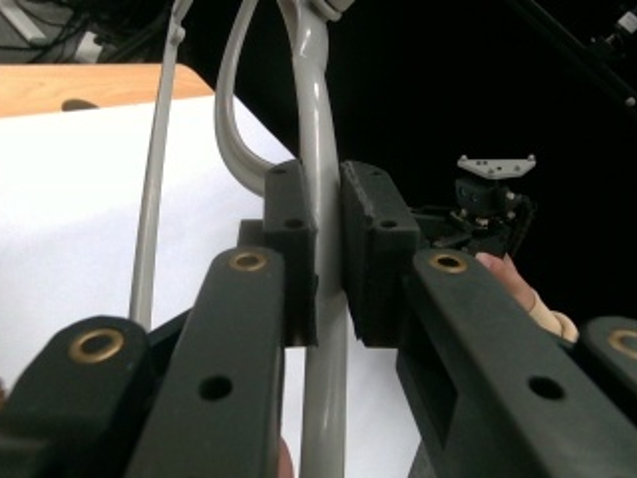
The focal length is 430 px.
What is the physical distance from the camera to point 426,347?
7.8 cm

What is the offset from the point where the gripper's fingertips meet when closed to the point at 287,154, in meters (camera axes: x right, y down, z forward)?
(-0.048, -0.127, 0.565)

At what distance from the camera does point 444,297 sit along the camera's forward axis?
0.226 feet

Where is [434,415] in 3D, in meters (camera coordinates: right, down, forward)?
(0.019, 0.029, 0.072)

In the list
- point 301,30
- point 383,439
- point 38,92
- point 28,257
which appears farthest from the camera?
point 38,92

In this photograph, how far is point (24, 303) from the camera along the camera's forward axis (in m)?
0.296

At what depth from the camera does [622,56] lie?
1.056 m

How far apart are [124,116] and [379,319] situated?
0.495 m

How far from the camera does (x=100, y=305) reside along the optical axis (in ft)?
1.085

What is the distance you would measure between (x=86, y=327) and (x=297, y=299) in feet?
0.126

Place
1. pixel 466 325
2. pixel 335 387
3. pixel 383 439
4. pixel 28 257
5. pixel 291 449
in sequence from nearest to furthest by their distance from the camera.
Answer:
1. pixel 466 325
2. pixel 335 387
3. pixel 28 257
4. pixel 291 449
5. pixel 383 439

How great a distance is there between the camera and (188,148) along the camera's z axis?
52.8 cm

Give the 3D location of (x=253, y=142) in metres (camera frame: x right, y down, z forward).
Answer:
(-0.095, -0.141, 0.630)

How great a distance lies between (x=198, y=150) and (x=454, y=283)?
510mm

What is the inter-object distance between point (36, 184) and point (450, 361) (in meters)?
0.406

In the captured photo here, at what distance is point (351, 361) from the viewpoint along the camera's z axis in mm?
464

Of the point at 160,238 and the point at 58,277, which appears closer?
the point at 58,277

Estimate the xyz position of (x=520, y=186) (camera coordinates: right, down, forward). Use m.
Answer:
(0.549, -0.144, 1.199)

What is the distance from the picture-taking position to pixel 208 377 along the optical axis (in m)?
0.052

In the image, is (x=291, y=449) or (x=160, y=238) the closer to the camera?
(x=291, y=449)

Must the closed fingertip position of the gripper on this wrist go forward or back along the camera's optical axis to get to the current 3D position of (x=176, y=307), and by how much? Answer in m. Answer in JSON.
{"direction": "forward", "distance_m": 0.264}

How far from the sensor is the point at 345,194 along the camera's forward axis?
108 millimetres

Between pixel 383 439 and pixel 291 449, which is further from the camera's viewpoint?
pixel 383 439

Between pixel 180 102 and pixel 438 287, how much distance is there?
584 millimetres

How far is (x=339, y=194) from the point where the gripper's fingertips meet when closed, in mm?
10

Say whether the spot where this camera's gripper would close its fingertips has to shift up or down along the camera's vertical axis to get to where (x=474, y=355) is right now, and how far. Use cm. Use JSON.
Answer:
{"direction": "down", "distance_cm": 2.0}

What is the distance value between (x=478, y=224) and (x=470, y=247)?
43 mm
